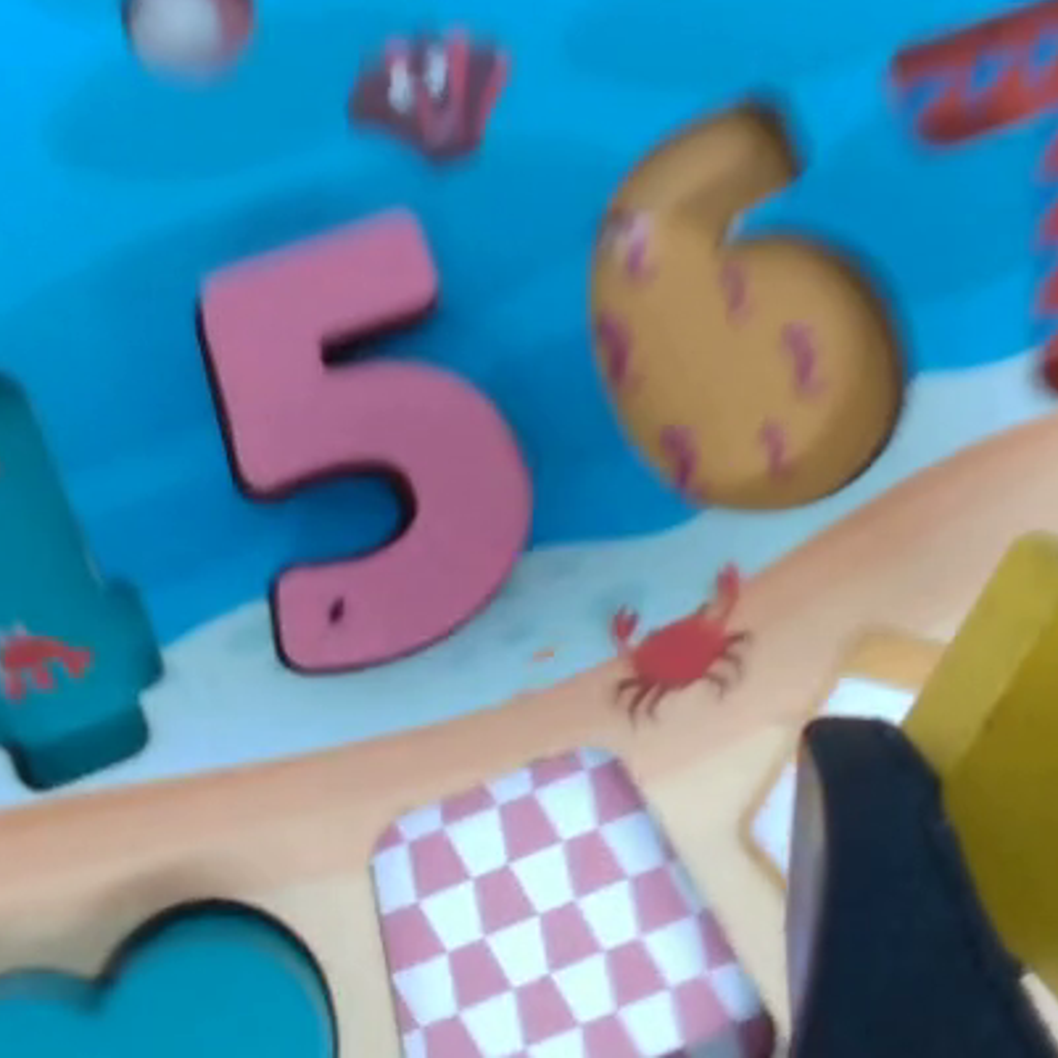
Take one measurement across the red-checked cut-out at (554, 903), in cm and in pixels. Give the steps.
True size ~ 3.1 cm
Edges: (375, 903), (703, 903)
Apparent size = 703 - 375 = 328 px
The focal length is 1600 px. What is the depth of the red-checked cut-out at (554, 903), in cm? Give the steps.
Distance from the camera = focal length * true size / apparent size = 1600 * 3.1 / 328 = 15.1 cm
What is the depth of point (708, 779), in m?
0.15
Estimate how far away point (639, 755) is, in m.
0.15
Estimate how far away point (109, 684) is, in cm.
14.8
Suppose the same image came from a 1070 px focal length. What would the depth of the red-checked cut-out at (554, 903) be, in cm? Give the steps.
Distance from the camera = focal length * true size / apparent size = 1070 * 3.1 / 328 = 10.1 cm
